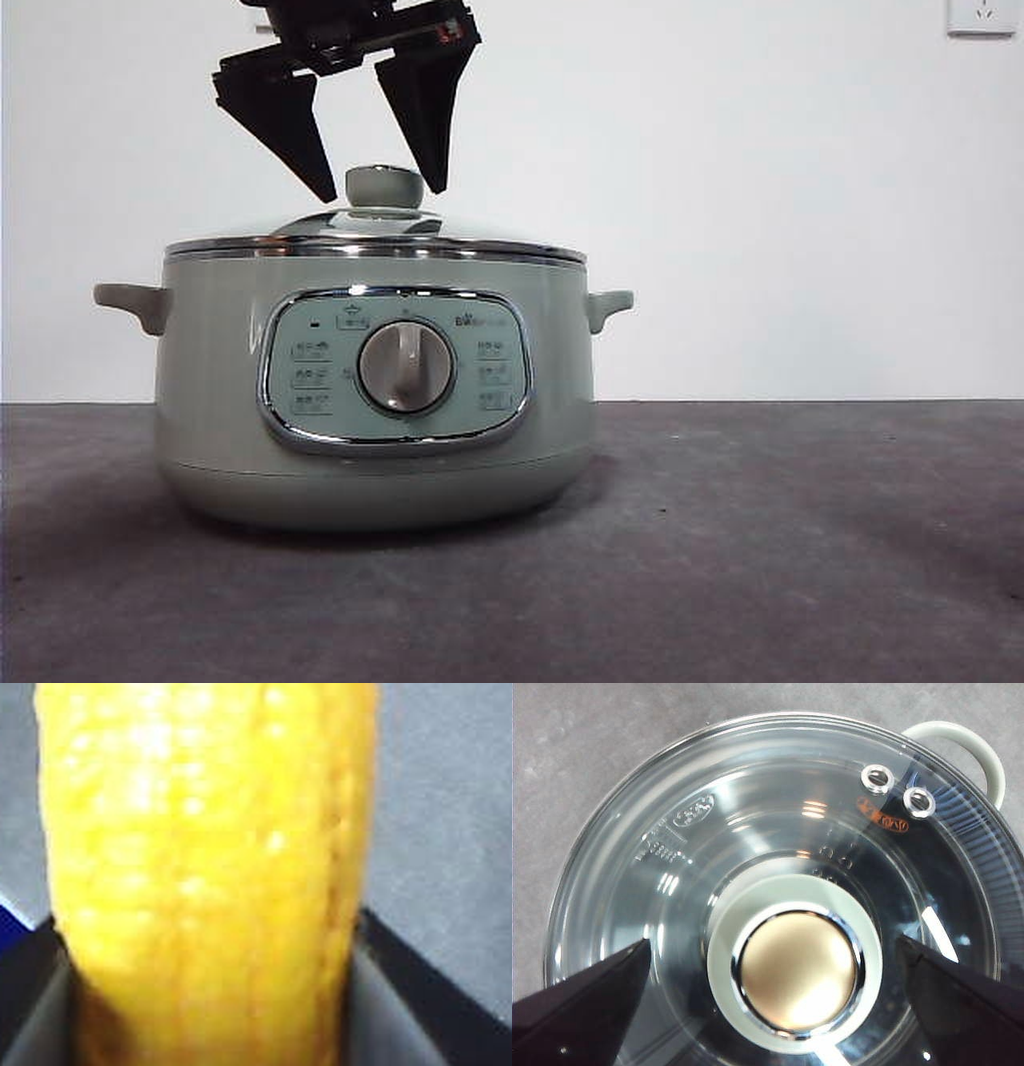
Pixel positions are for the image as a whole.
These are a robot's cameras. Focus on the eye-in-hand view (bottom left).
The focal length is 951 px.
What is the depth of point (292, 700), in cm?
10.4
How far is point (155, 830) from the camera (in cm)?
10.3
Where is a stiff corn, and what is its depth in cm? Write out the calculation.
Position in the image: (206, 876)
Edge pixels: (49, 872), (362, 872)
Size in pixels = 362 − 49 = 313 px
Actual size ≈ 3.7 cm
Distance from the camera = focal length × actual size ÷ size in pixels = 951 × 3.7 ÷ 313 = 11.2 cm
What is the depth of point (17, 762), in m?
0.387
